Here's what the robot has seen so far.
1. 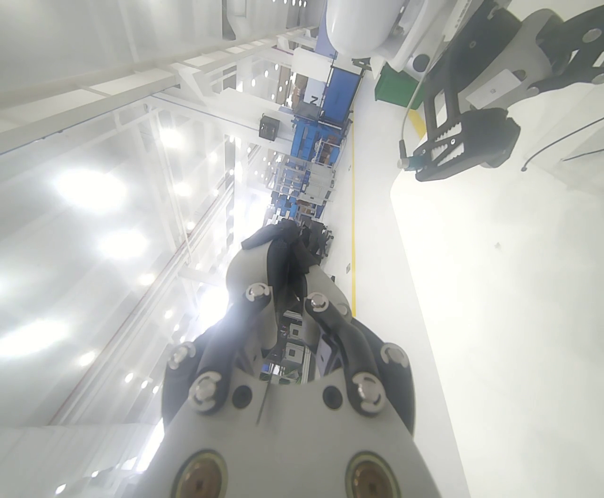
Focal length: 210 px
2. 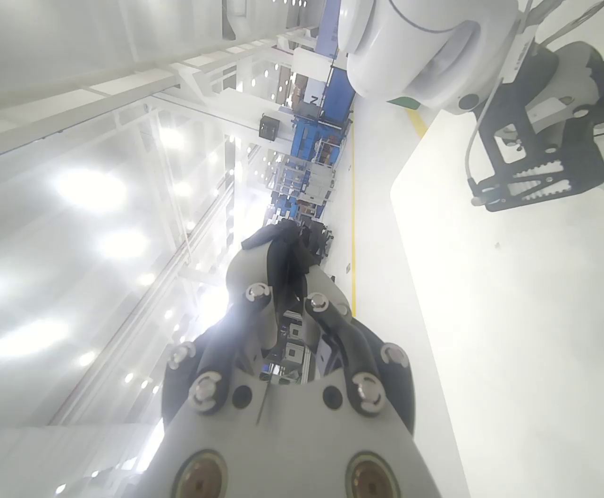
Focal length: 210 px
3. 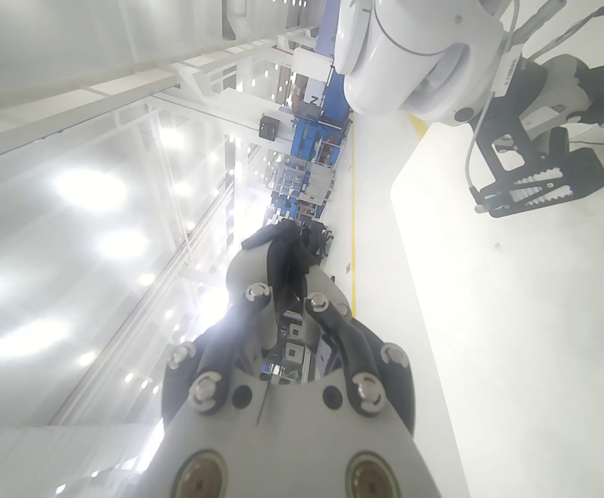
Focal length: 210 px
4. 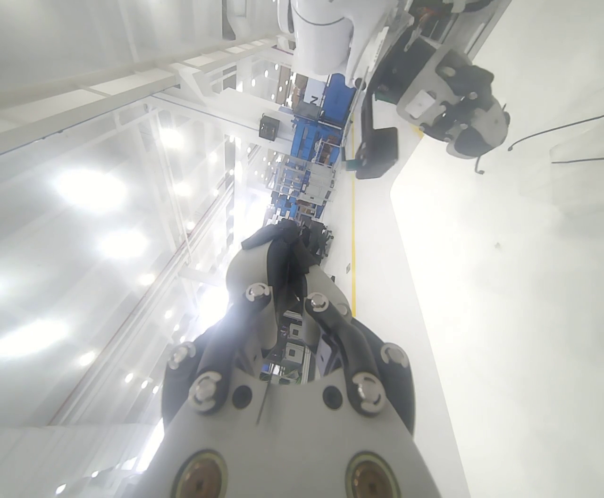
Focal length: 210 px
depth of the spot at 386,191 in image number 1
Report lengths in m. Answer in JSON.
{"value_m": 2.50}
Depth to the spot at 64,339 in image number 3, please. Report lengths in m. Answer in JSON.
{"value_m": 7.83}
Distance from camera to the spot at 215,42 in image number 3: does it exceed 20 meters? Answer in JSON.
{"value": false}
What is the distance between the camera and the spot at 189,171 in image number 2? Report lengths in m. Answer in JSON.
{"value_m": 9.92}
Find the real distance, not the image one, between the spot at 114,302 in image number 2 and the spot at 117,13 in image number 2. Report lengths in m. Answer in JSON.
{"value_m": 9.78}
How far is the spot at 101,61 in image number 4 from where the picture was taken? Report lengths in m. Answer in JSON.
{"value_m": 5.38}
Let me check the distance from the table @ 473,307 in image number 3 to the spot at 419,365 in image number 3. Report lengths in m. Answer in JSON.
{"value_m": 1.21}
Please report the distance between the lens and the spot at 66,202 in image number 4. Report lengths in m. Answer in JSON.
{"value_m": 6.28}
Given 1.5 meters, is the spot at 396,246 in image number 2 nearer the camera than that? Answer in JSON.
{"value": false}
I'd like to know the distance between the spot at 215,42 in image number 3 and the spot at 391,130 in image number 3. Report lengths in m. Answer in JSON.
{"value_m": 10.57}
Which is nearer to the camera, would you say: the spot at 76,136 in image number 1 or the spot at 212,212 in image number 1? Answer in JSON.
{"value": "spot at 76,136 in image number 1"}
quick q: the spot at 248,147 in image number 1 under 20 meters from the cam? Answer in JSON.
{"value": true}
